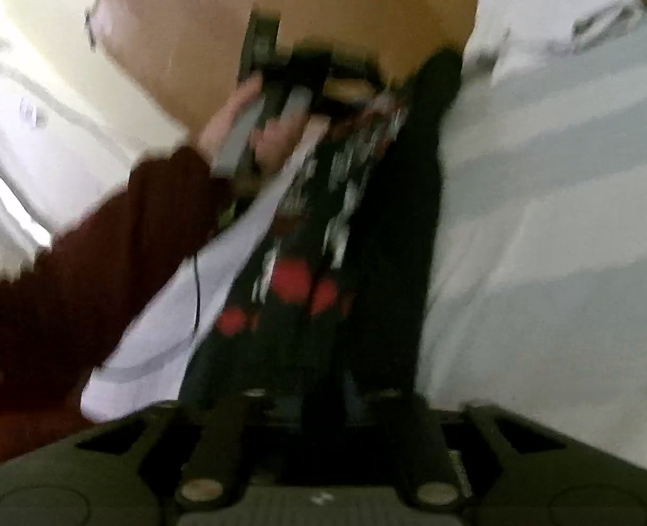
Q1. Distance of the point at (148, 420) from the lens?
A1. I'd estimate 74 millimeters.

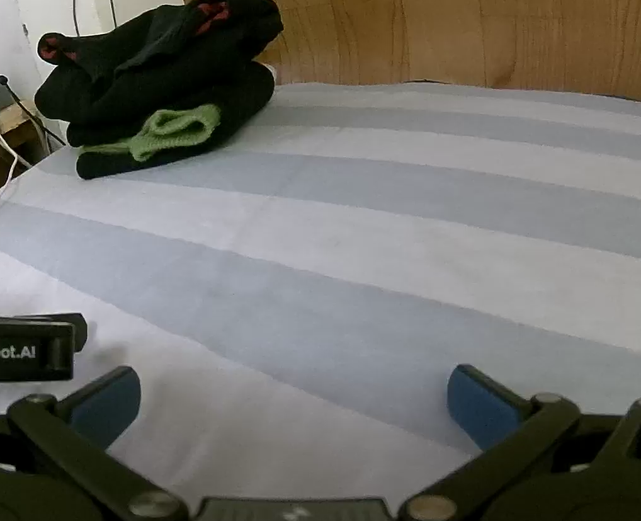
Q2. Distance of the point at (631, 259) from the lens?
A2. I'd estimate 177 millimeters.

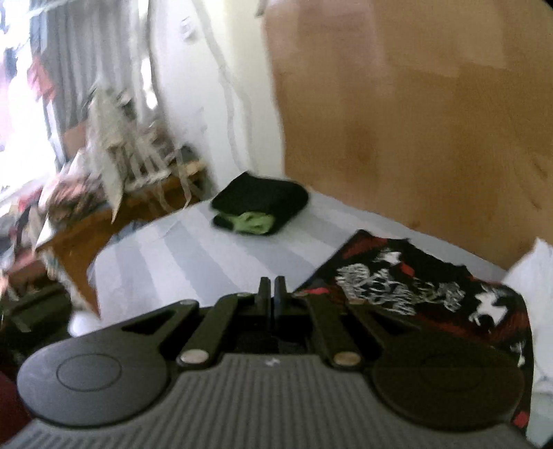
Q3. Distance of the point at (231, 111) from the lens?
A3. I'd estimate 814 millimeters.

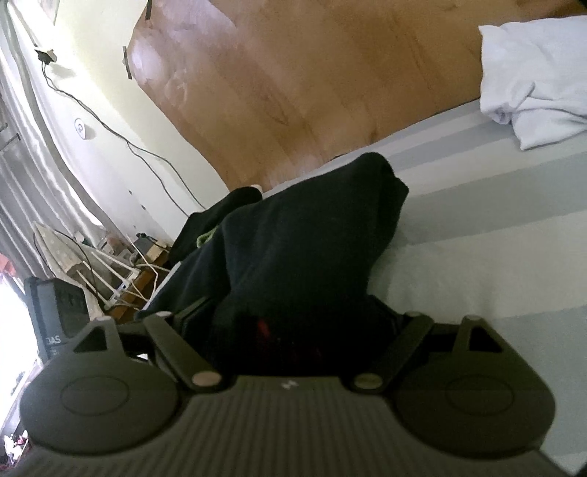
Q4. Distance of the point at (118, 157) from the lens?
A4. I'd estimate 734 millimeters.

